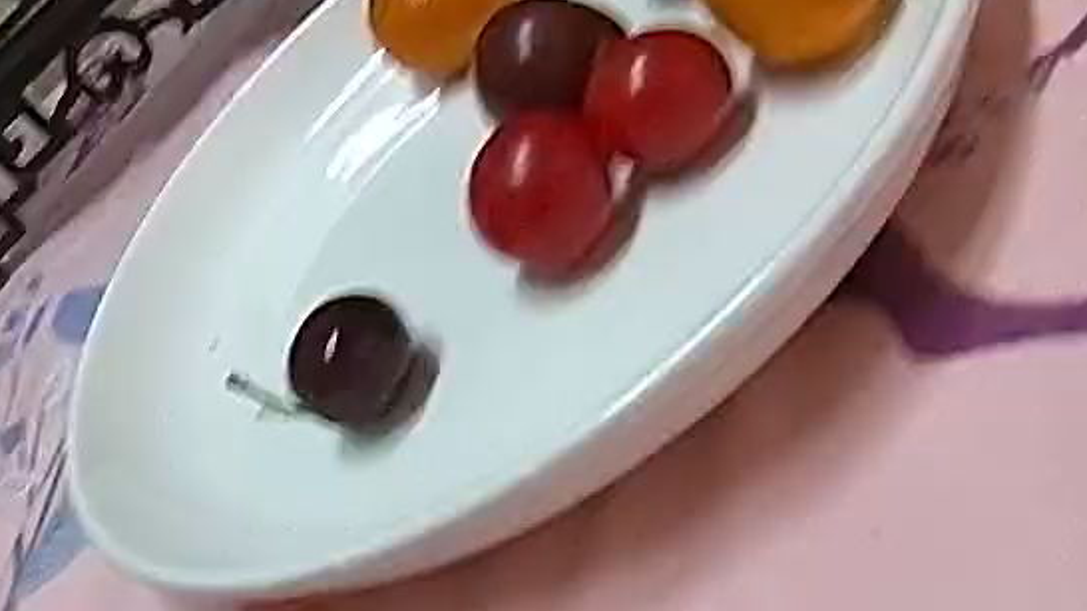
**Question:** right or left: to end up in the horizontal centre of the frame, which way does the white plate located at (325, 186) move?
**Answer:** Right

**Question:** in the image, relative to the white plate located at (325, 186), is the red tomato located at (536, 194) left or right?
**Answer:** Right

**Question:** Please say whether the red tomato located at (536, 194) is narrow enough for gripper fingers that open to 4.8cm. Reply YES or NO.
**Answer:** YES

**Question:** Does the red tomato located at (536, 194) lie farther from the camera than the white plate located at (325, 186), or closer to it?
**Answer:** Closer

